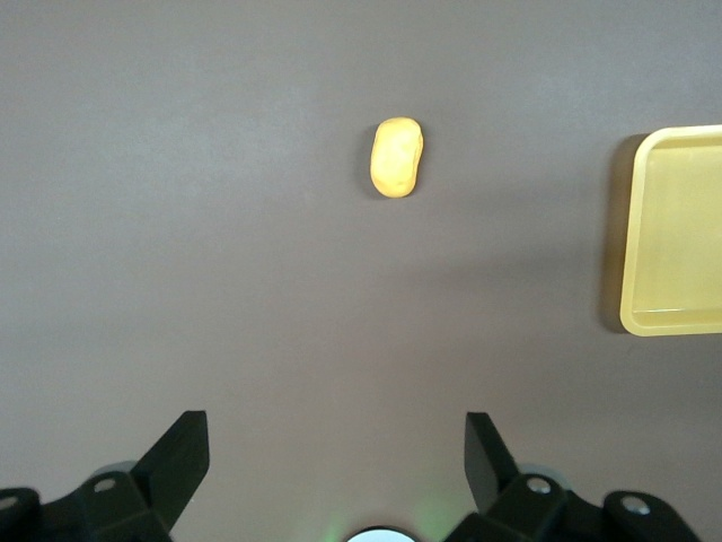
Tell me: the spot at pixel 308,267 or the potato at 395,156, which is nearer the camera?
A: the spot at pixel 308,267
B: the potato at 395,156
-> B: the potato at 395,156
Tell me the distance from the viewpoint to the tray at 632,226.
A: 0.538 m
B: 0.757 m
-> A: 0.538 m
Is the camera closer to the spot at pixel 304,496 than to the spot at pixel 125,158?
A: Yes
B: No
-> B: No
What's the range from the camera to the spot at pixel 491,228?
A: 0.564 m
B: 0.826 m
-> A: 0.564 m
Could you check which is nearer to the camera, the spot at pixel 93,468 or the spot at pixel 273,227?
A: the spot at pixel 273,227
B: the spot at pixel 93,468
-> A: the spot at pixel 273,227
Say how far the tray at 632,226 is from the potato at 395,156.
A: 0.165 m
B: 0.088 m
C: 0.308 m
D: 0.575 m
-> C: 0.308 m
